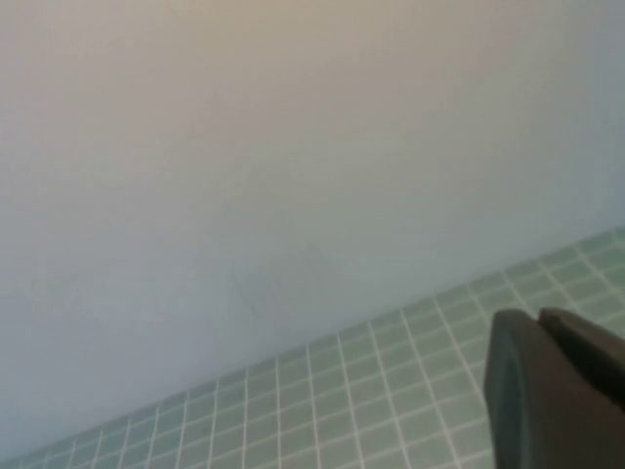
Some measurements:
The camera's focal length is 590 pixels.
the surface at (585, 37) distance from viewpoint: 700mm
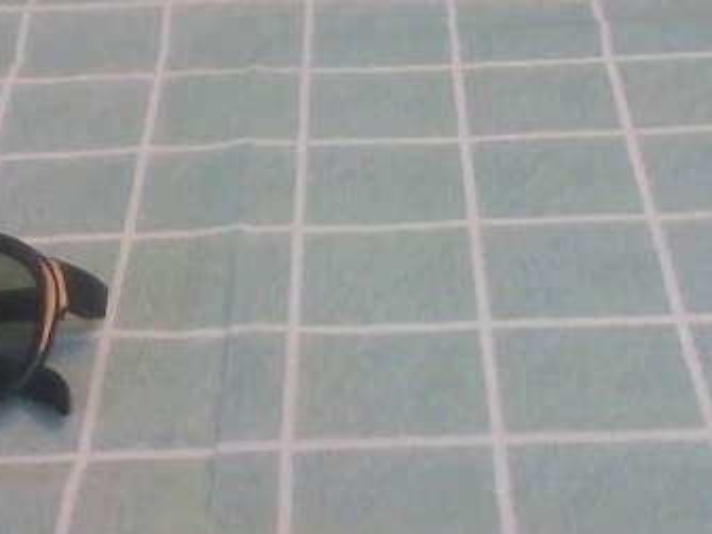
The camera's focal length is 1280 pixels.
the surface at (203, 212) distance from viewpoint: 382mm
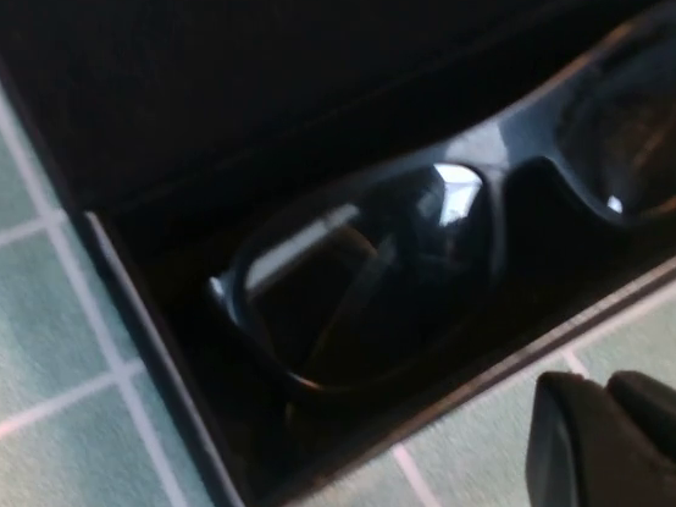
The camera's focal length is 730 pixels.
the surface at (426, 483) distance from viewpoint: 171mm
